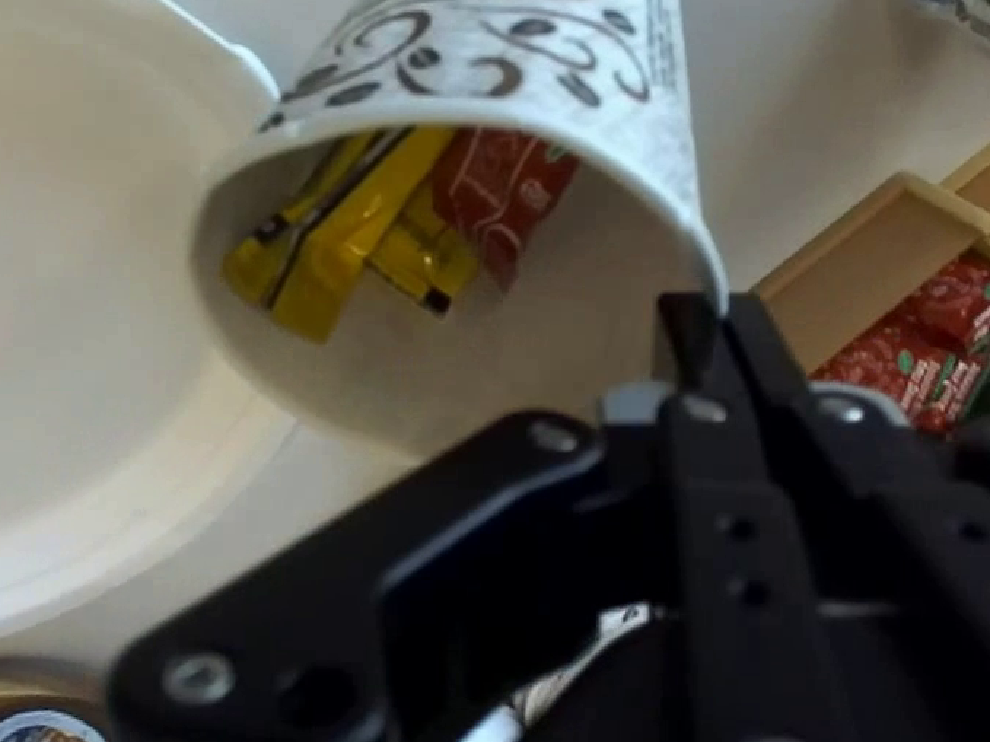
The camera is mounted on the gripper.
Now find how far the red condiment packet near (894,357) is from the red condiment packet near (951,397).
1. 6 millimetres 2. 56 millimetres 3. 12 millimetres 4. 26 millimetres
4. 26 millimetres
